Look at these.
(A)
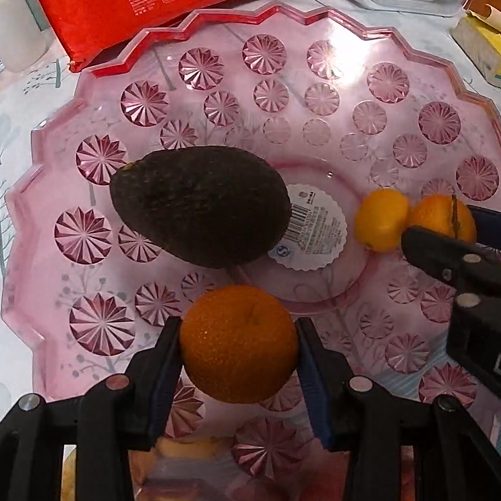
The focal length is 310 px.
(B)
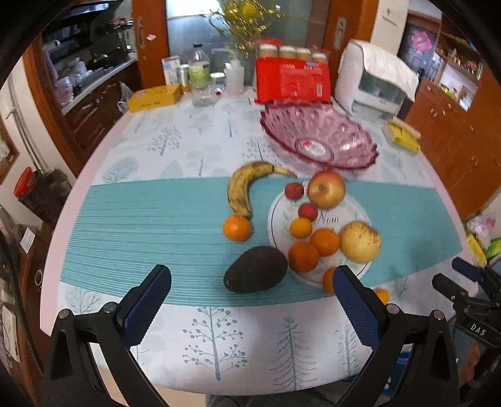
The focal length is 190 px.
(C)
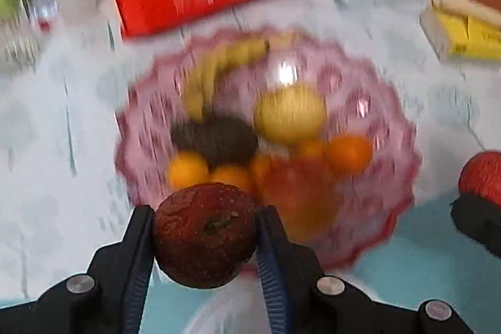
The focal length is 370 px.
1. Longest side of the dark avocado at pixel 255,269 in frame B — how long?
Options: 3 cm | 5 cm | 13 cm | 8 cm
8 cm
